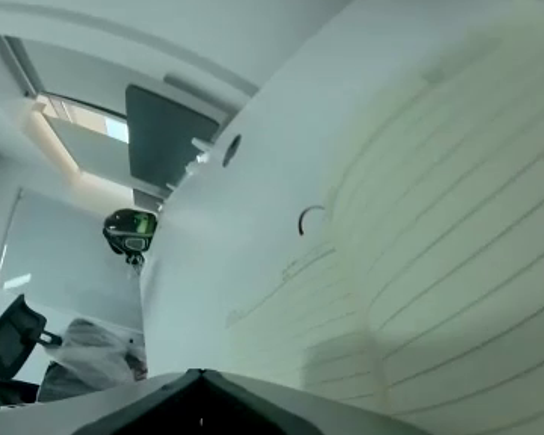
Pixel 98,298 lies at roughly one hundred eighty-seven centimetres from the camera.
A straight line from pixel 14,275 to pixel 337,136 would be three hundred six centimetres long.
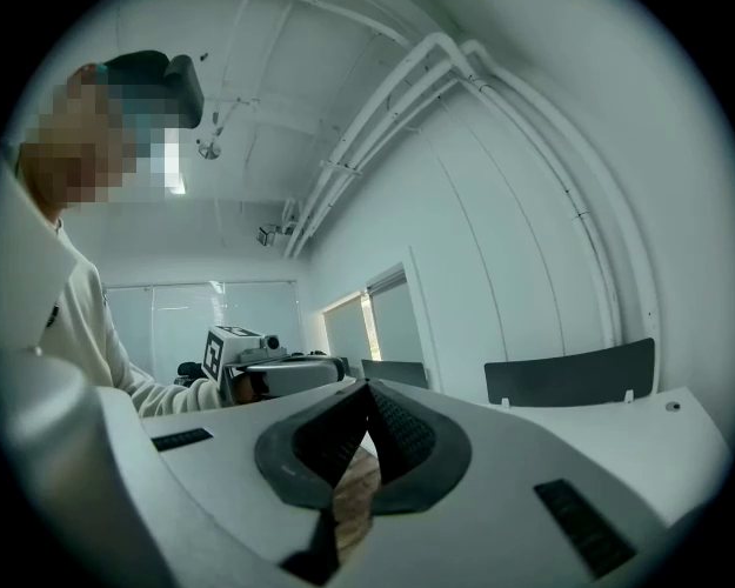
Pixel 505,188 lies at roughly seventy-eight centimetres from the camera.
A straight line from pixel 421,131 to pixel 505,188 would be ninety-five centimetres long.
